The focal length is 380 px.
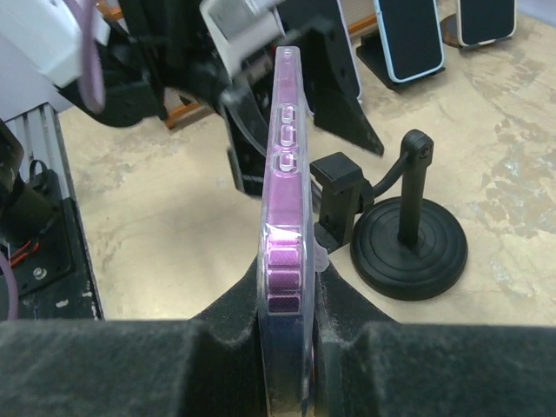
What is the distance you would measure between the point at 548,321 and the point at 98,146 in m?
0.608

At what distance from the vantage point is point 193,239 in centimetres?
44.2

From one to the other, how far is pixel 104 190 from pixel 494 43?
587 millimetres

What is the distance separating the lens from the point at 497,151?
0.417 m

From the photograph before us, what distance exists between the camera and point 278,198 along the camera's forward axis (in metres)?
0.082

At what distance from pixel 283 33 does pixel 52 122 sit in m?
0.529

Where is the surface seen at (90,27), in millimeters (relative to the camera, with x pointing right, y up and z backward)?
(-146, 141, -302)

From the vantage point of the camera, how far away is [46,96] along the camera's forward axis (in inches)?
26.96

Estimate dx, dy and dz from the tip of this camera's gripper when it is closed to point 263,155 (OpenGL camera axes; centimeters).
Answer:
(-1.6, 5.6, -13.1)

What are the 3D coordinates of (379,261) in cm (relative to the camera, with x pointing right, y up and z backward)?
(9.7, -5.1, -35.6)

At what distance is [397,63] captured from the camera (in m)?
0.478

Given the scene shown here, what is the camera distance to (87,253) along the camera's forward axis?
47.1 centimetres

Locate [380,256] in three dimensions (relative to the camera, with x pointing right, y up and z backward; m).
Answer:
(0.098, -0.046, -0.358)

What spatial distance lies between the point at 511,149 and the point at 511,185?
2.09 inches

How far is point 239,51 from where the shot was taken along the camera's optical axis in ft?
0.877

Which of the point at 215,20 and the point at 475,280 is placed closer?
the point at 215,20

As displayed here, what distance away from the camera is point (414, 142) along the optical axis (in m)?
0.254

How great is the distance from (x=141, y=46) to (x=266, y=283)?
0.997 ft

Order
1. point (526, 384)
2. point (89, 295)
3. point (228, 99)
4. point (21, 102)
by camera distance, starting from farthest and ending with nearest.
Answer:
1. point (21, 102)
2. point (89, 295)
3. point (228, 99)
4. point (526, 384)

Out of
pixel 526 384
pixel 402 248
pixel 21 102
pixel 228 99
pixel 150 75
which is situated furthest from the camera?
pixel 21 102

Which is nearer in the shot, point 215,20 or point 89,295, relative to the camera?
point 215,20

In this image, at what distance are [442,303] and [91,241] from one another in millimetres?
409

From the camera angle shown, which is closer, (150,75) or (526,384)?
(526,384)

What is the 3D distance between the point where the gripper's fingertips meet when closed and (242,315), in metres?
0.070

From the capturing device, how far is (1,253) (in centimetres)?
45.7

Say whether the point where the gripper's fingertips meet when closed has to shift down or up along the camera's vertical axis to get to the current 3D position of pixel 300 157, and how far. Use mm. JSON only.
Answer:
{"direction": "up", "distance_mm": 30}

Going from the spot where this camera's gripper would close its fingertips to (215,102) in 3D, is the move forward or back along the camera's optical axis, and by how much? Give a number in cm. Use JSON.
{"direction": "forward", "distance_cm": 17.6}
